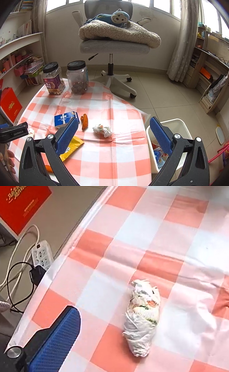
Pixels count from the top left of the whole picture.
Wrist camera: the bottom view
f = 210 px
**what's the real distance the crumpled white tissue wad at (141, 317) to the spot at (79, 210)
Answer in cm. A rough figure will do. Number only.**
65

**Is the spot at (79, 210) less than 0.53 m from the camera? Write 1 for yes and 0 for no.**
0

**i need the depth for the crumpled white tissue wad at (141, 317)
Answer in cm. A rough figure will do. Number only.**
22

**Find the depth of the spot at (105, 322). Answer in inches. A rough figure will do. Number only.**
10

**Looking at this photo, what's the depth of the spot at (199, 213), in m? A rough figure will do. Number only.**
0.28

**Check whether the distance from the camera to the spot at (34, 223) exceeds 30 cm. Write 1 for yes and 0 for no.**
1

